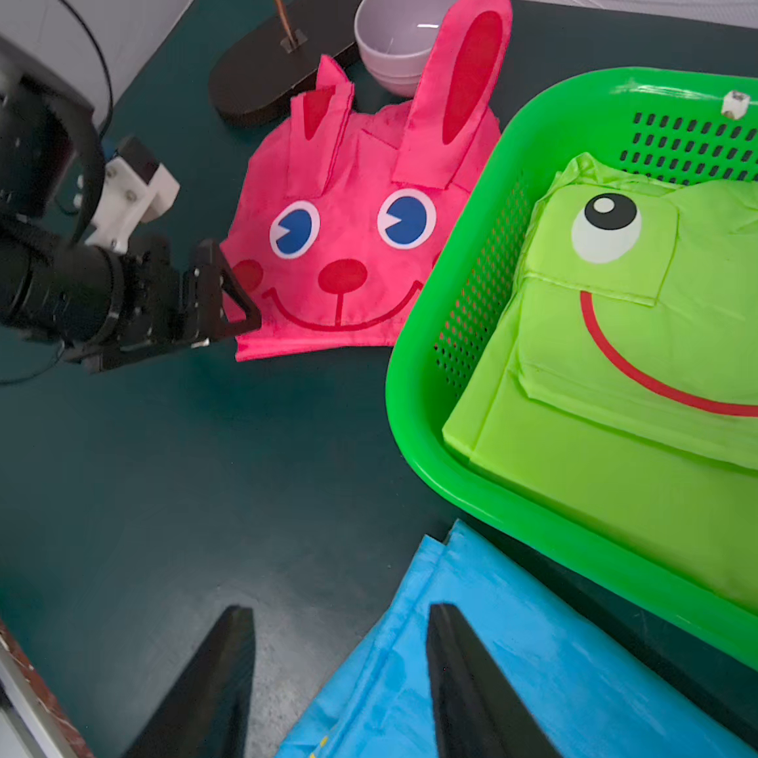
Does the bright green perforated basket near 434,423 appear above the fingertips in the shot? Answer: Yes.
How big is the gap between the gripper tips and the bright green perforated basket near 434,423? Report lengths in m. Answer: 0.180 m in a straight line.
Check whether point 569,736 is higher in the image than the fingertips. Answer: No.
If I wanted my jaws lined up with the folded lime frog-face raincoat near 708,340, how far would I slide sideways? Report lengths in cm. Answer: Estimate: 20.8 cm to the right.
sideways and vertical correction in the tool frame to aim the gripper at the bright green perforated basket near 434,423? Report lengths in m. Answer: It's 0.061 m to the right and 0.046 m down in the gripper's frame.
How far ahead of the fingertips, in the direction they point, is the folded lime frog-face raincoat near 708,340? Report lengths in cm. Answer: Approx. 16.8 cm.
